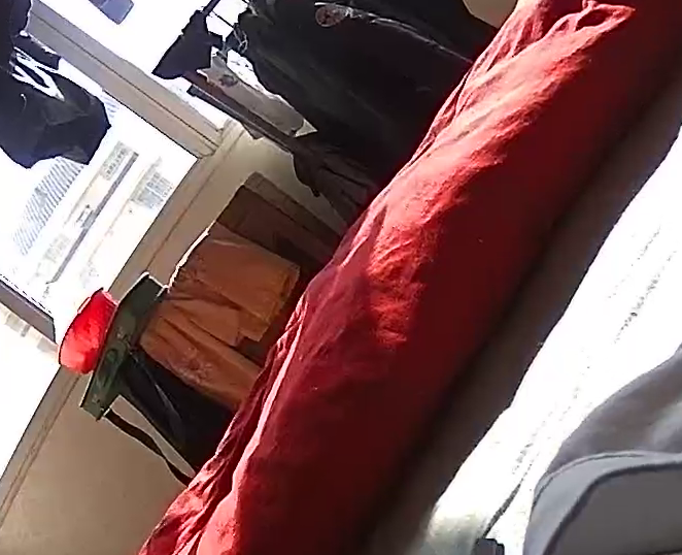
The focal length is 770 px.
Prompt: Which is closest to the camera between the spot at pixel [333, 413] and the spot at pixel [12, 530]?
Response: The spot at pixel [333, 413]

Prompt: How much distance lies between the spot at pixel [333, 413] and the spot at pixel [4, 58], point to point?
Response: 1.56 m

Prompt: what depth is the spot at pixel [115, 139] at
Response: 2.47 m

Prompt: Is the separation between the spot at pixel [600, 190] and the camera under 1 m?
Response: Yep

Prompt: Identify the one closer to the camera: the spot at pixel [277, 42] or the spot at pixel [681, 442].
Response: The spot at pixel [681, 442]

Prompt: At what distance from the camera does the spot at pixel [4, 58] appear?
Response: 1.79 m

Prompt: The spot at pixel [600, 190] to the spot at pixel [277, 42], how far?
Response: 1.12 m

